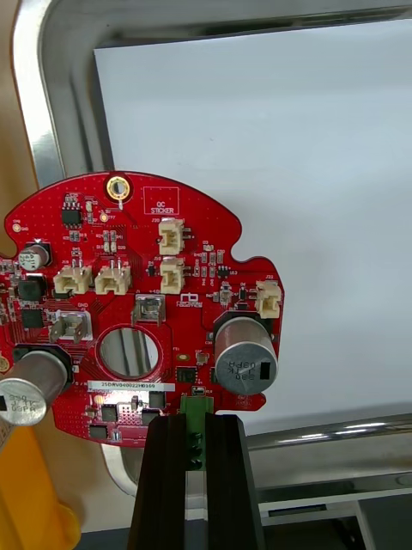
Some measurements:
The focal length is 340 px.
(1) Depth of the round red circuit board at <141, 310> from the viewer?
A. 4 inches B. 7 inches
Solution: A.
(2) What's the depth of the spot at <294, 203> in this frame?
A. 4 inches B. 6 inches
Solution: B.
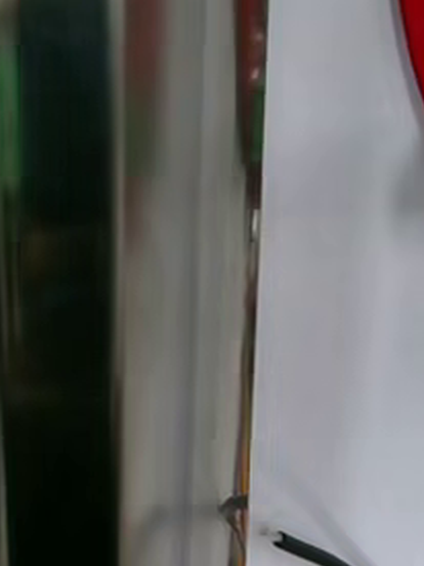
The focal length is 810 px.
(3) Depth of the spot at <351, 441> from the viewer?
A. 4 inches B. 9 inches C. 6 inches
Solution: A.
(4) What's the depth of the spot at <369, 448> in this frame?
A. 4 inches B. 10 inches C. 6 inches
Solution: A.
